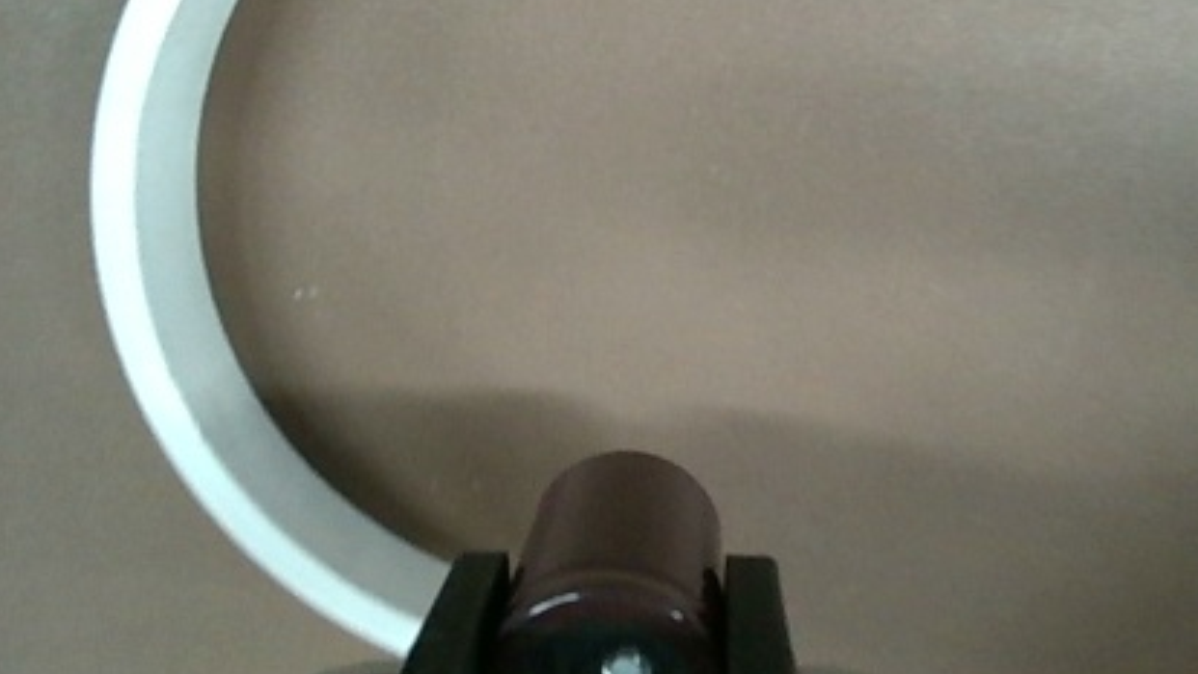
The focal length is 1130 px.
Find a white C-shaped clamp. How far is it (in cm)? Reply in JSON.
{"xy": [183, 195], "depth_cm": 18.6}
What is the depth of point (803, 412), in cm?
20.8
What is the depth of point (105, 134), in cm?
16.9
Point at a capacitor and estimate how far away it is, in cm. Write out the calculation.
Location: (609, 626)
Endpoints: (499, 634), (725, 627)
Apparent size = sqrt((725 - 499)^2 + (634 - 627)^2) = 226 px
Physical size ≈ 2.7 cm
Distance from the camera = focal length * physical size / apparent size = 1130 * 2.7 / 226 = 13.5 cm
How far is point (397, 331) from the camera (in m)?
0.20
